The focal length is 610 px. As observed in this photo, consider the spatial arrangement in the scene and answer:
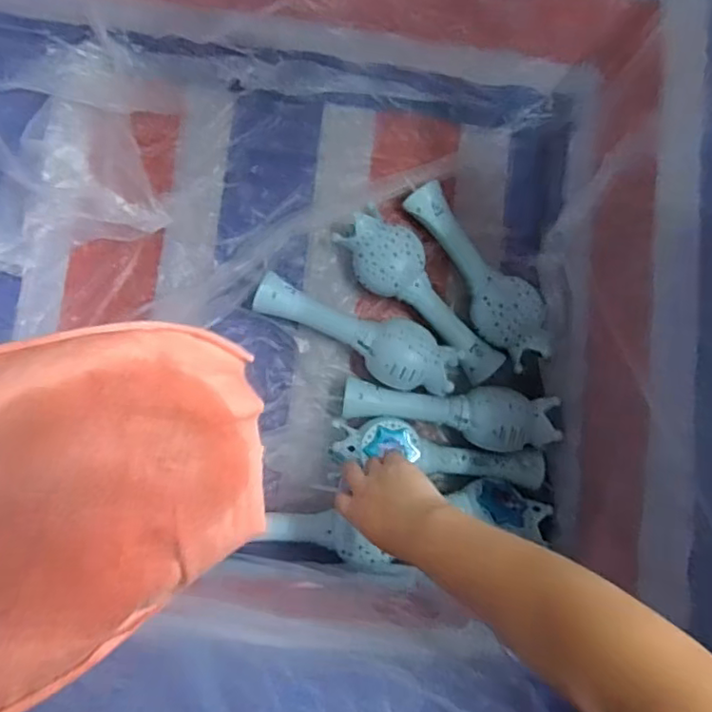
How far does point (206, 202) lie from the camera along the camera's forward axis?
0.701 meters

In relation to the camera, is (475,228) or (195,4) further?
(475,228)

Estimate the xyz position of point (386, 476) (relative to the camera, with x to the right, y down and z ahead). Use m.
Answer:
(0.025, 0.104, 0.528)

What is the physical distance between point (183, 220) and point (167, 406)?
505 millimetres

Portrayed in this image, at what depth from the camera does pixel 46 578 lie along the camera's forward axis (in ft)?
0.720

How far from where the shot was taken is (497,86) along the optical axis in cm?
72.4

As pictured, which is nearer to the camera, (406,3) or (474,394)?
(406,3)

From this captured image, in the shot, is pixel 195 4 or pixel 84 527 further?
pixel 195 4

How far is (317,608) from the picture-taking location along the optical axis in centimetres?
50.4

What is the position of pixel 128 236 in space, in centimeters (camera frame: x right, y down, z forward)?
(-26.3, -13.7, 68.7)

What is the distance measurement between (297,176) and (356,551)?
426 mm

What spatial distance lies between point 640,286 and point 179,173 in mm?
503

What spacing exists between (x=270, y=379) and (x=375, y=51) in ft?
1.282

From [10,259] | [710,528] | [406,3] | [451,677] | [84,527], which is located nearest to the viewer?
[84,527]

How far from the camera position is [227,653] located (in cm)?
38.3

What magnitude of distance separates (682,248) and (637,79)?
187 mm

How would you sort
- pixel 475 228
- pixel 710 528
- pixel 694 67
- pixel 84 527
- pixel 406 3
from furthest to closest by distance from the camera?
1. pixel 475 228
2. pixel 406 3
3. pixel 694 67
4. pixel 710 528
5. pixel 84 527

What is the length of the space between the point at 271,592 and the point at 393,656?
16.2 cm

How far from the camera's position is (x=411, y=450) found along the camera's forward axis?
640 millimetres

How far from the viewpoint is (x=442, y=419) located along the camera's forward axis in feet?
2.212

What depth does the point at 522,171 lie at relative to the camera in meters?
0.756

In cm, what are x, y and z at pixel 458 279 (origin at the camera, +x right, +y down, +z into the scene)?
(12.0, -9.0, 73.1)

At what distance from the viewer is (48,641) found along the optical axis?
227 mm
